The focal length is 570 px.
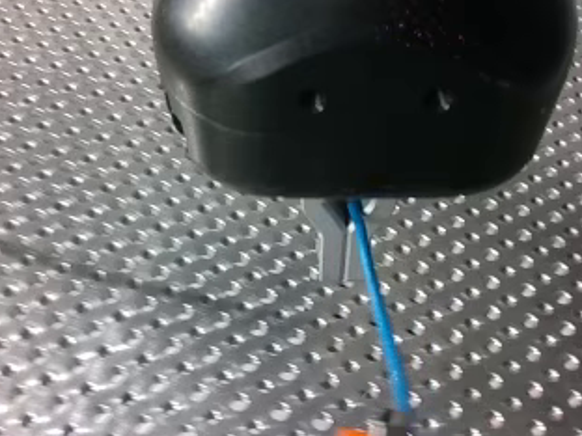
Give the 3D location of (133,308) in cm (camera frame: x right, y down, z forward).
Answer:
(-8.2, 4.7, 29.7)

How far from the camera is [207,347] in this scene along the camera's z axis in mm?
286

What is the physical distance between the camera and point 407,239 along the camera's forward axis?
13.24 inches

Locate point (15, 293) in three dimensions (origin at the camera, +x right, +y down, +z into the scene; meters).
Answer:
(-0.145, 0.040, 0.301)

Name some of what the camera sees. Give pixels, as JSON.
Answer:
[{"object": "blue cable", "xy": [377, 312]}]

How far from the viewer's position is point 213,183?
0.357m

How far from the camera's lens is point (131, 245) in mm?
322

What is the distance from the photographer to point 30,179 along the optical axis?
0.347m

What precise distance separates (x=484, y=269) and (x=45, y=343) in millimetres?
239

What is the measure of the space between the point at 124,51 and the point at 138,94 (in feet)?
0.168

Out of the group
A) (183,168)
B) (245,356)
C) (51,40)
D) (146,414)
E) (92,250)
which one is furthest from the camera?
(51,40)

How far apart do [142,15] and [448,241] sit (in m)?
0.304

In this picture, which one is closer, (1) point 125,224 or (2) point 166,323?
(2) point 166,323

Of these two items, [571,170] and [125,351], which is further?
[571,170]

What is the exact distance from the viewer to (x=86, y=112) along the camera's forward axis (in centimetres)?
39.0

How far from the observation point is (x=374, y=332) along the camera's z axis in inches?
11.68

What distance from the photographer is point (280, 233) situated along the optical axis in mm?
334

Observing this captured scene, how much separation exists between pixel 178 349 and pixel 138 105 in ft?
0.618
